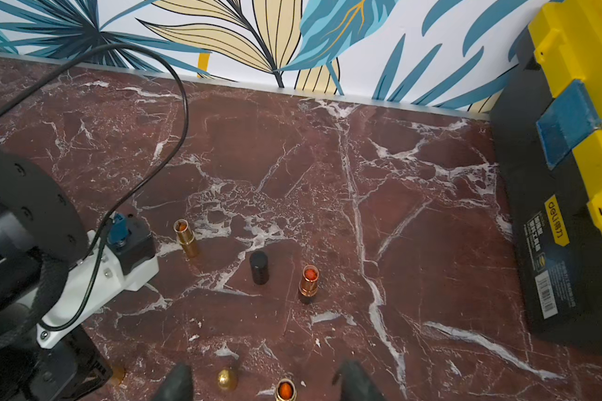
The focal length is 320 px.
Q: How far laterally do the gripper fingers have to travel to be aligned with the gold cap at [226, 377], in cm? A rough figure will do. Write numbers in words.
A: Left: four centimetres.
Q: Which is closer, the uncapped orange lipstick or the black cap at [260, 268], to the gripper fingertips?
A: The uncapped orange lipstick.
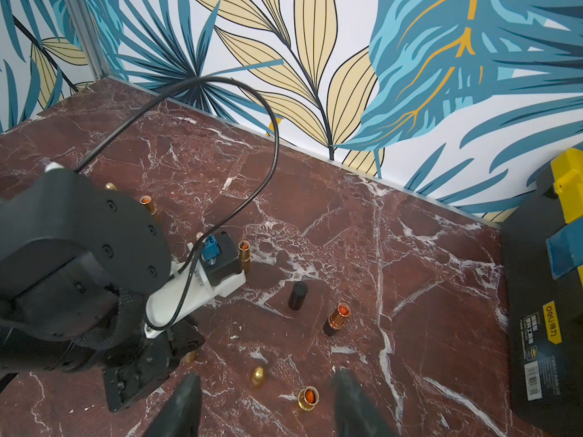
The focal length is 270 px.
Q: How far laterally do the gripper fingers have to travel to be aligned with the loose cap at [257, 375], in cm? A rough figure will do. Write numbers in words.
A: Left: one centimetre.
